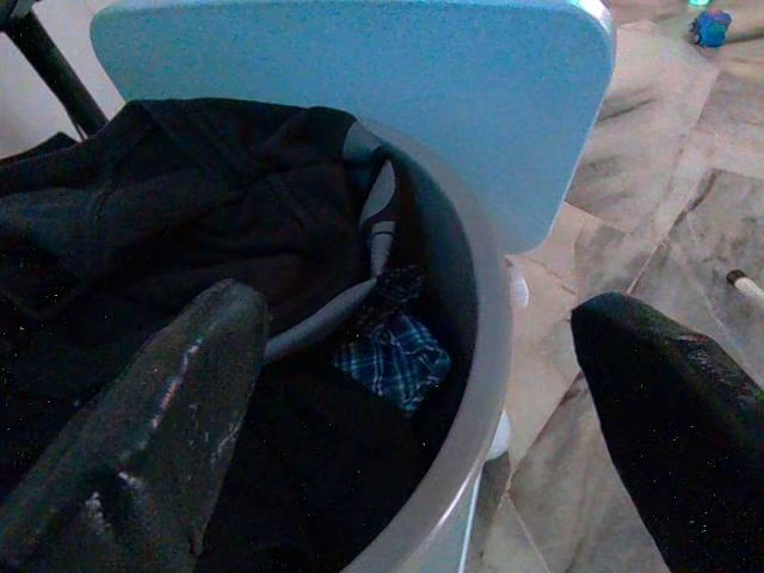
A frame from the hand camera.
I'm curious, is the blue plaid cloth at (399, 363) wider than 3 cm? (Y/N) Y.
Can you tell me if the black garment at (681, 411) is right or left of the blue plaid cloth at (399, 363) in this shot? right
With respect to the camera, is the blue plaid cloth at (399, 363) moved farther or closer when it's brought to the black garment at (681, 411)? closer
